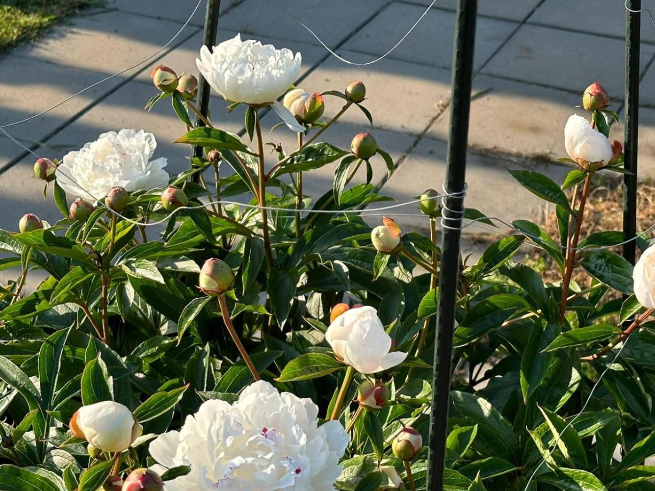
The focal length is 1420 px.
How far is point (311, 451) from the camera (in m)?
1.28
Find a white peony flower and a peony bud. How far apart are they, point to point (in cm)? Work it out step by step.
White peony flower: pixel (113, 166), depth ≈ 165.3 cm
Peony bud: pixel (105, 426), depth ≈ 126.6 cm
Offset across the image ≈ 27.5 cm
Depth offset = 165.3 − 126.6 = 38.7 cm
Straight-line distance = √(offset across the image² + depth offset²) = √(27.5² + 38.7²) = 47.5 cm
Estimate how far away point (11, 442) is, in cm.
150.5
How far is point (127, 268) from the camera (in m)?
1.58
